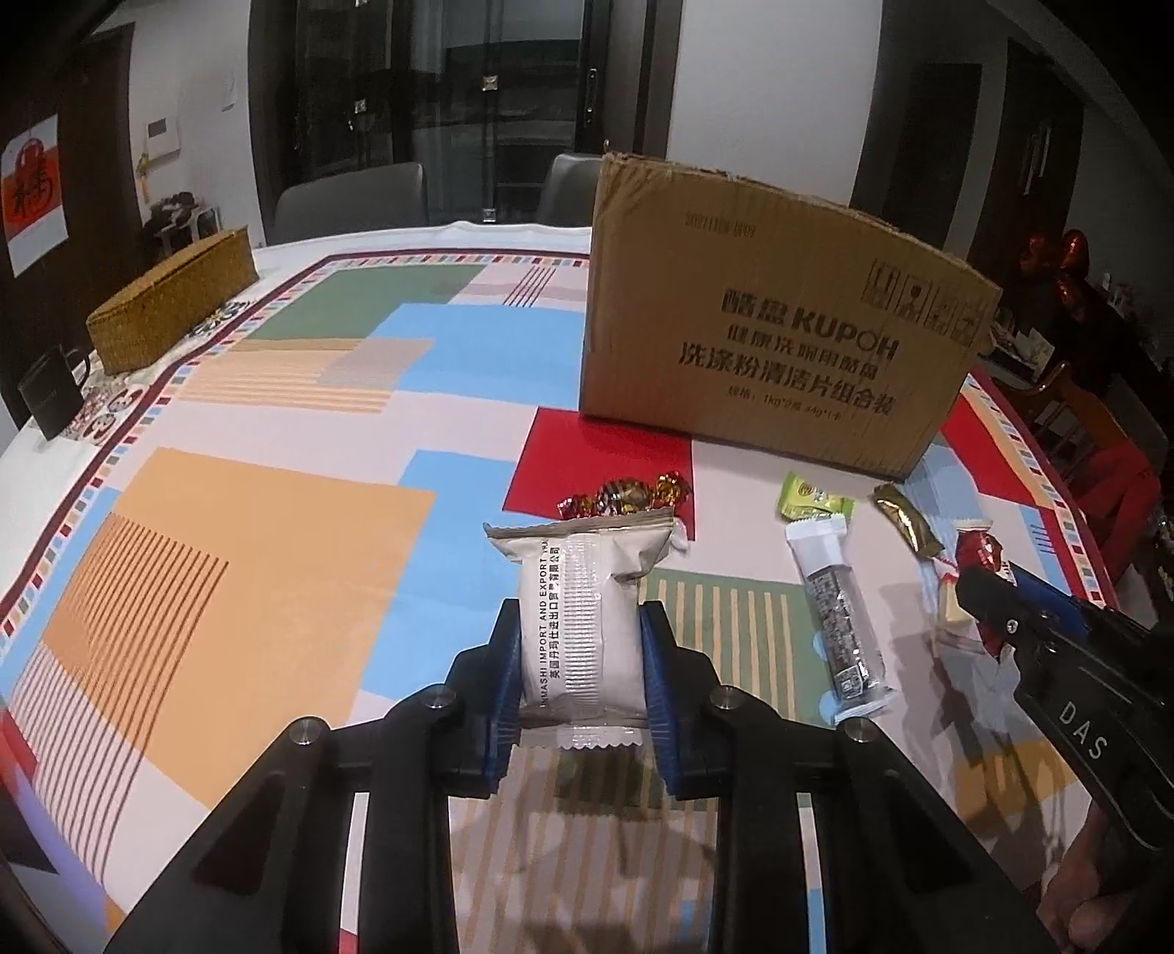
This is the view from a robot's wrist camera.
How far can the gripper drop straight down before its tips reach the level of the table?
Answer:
The tips are 5.1 centimeters up.
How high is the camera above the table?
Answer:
It's 17.1 centimeters up.
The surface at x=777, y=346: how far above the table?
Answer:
Its height is 7.5 centimeters.
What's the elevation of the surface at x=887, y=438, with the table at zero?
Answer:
It's 3.5 centimeters up.
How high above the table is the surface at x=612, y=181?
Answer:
It's 14.4 centimeters up.
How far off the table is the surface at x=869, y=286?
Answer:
Its height is 12.2 centimeters.
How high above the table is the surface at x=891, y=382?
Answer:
Its height is 7.3 centimeters.
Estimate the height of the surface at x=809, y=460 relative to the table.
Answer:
It's 0.0 centimeters up.
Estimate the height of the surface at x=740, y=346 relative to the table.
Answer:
Its height is 7.0 centimeters.
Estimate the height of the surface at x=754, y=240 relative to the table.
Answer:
It's 12.7 centimeters up.
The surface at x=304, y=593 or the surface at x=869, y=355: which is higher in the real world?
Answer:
It's the surface at x=869, y=355.
